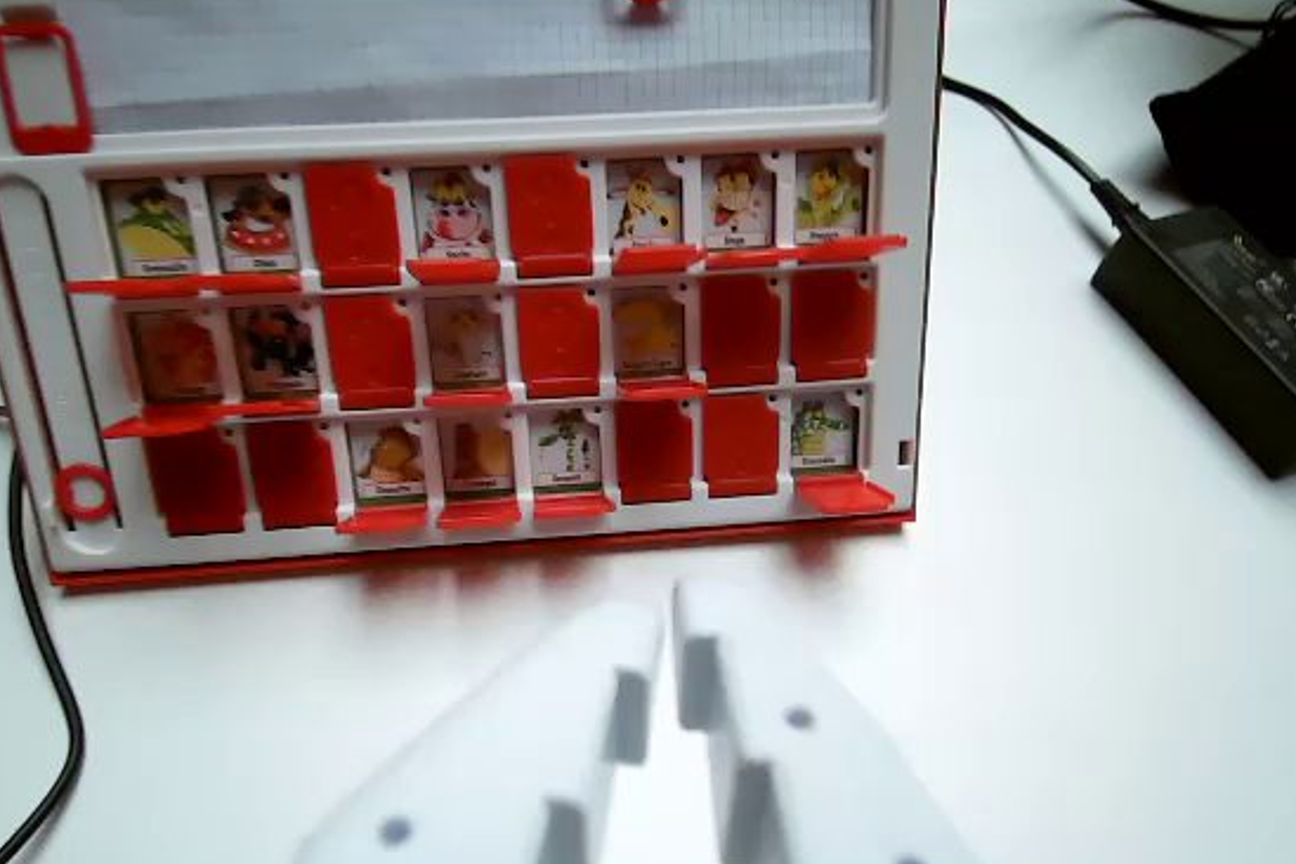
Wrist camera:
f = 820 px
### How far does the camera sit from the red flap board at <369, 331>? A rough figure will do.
27 cm

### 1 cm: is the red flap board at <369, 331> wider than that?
yes

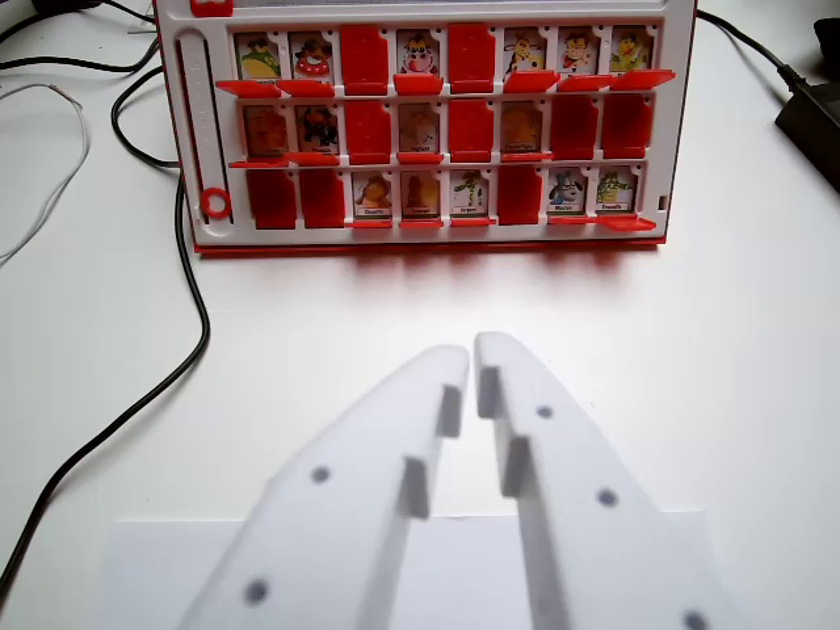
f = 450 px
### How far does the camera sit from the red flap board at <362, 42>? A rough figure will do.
27 cm

